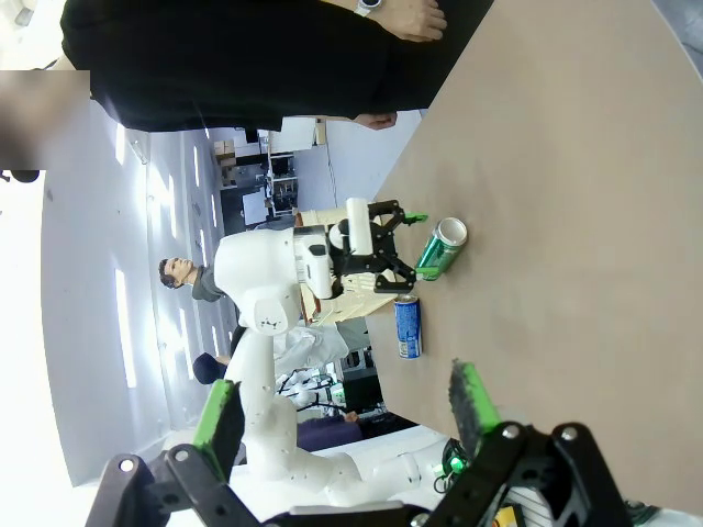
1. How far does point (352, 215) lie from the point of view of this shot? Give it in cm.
51.5
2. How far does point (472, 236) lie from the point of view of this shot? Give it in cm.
57.2
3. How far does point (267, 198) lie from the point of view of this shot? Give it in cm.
501.1
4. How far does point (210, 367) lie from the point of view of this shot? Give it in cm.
213.9
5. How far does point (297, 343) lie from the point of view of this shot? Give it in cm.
202.6
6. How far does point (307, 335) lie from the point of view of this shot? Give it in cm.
204.2
